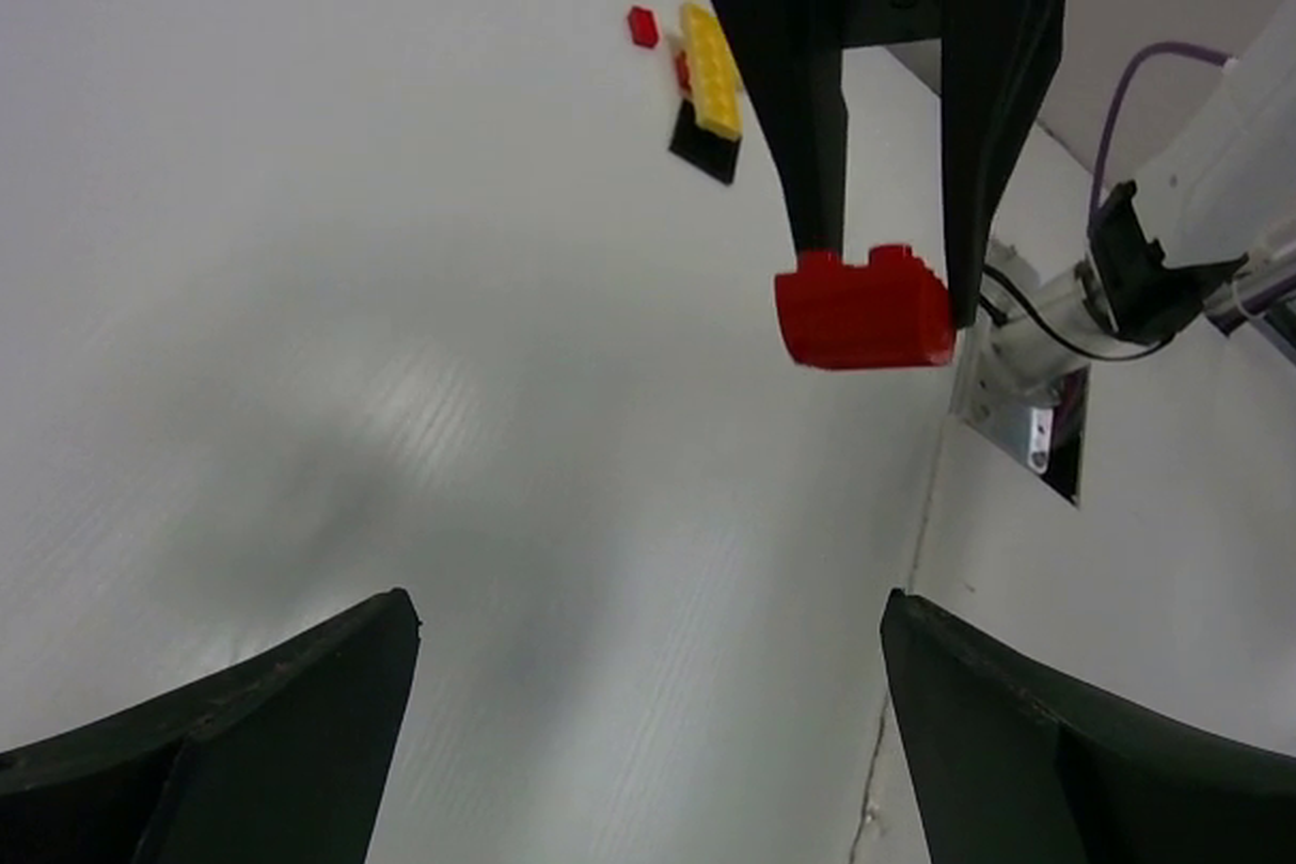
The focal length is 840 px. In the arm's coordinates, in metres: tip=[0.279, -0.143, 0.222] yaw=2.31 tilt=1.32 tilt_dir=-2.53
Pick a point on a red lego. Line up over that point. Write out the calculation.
Red lego: pixel (863, 310)
Where the gripper would land: (412, 765)
Error right in the image ≈ 0.041 m
Error up in the image ≈ 0.068 m
Image right, in the arm's axes = (cos(yaw), sin(yaw)) = (cos(2.31), sin(2.31)) = (-0.674, 0.739)
Image up, in the arm's axes = (-sin(yaw), cos(yaw)) = (-0.739, -0.674)
Move = error right · image right + error up · image up = 0.041 · (-0.674, 0.739) + 0.068 · (-0.739, -0.674) = (-0.078, -0.016) m
New position = tip + move = (0.279, -0.143) + (-0.078, -0.016) = (0.201, -0.159) m
Distance to move = √((-0.078)² + (-0.016)²) = 0.080 m
Already lined up (within 0.02 m)? 0.080 ≥ 0.02, so no
